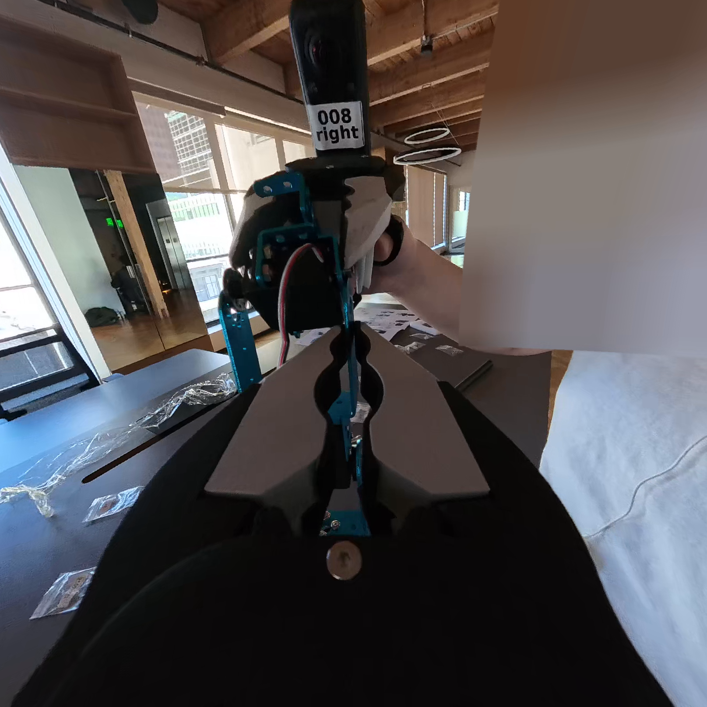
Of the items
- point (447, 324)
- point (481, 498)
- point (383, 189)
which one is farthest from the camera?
point (447, 324)

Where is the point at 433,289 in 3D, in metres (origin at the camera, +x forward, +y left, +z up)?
(0.295, -0.080, 0.063)

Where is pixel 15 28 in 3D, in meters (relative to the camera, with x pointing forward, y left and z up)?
(1.952, 2.223, 2.136)

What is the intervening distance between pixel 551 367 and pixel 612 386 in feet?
1.703

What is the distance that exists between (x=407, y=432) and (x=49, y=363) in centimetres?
264.9

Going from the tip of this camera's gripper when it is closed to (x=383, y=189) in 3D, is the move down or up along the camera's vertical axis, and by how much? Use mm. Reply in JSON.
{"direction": "up", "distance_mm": 78}

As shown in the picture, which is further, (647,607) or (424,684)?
(647,607)

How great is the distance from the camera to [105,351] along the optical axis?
252.5cm

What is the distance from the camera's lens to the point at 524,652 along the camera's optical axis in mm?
41

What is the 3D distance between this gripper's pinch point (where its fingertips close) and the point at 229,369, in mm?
728

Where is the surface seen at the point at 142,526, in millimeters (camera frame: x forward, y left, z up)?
(59, 42, -34)

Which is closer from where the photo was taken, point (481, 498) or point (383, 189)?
point (481, 498)

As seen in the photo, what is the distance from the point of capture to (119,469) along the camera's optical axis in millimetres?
473

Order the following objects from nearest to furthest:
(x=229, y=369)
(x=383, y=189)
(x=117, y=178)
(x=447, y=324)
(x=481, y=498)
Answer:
(x=481, y=498) < (x=383, y=189) < (x=447, y=324) < (x=229, y=369) < (x=117, y=178)

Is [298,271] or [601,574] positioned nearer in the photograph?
[298,271]

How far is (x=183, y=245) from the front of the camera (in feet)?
11.670

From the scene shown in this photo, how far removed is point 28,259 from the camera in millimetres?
2436

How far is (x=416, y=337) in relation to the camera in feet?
2.827

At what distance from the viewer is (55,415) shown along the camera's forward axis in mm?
1476

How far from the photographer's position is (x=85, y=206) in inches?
91.13

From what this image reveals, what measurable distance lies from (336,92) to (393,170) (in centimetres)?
6.5

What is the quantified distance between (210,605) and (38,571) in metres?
0.481

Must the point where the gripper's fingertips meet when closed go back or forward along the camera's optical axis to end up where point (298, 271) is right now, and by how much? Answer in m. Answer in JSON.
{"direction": "back", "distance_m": 0.027}

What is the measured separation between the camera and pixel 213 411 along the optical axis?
60.4 centimetres

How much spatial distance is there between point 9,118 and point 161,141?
1.238 metres

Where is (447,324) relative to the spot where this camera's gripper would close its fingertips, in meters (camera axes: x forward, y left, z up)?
(0.172, -0.103, 0.017)

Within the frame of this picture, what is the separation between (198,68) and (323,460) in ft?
15.029
